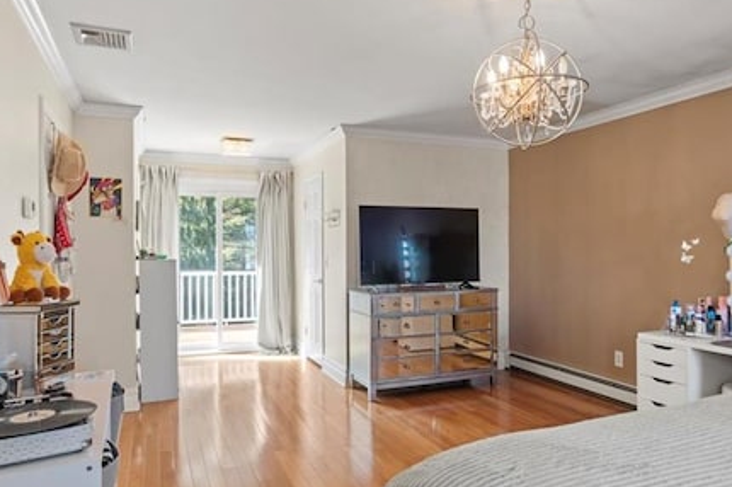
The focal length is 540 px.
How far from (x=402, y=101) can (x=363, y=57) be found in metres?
0.99

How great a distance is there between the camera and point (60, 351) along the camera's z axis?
2165mm

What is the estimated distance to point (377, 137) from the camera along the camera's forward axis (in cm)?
506

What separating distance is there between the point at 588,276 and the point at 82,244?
4029mm

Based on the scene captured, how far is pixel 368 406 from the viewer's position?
438 centimetres

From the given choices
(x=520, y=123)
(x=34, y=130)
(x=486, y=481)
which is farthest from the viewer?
(x=34, y=130)

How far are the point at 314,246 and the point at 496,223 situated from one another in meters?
1.97

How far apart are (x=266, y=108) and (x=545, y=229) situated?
2775 millimetres

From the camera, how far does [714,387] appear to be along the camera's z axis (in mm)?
3146

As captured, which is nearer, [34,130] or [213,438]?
[34,130]

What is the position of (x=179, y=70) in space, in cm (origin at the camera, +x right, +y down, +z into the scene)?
(-115, -107, 335)

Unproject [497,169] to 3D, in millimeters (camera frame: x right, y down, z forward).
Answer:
(1392, -779, 5528)

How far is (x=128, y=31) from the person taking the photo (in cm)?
274

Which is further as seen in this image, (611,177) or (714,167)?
(611,177)

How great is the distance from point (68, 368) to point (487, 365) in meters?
3.51

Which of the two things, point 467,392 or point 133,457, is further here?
point 467,392

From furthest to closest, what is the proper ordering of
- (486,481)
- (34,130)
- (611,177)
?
1. (611,177)
2. (34,130)
3. (486,481)

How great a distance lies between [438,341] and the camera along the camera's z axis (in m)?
4.72

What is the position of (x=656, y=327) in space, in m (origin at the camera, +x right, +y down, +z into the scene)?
(2.15, 0.62, 3.87)

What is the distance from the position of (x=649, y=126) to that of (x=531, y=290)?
6.35 feet

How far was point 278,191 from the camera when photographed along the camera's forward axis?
21.6 feet

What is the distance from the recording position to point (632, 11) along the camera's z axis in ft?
7.98

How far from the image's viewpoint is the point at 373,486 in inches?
114
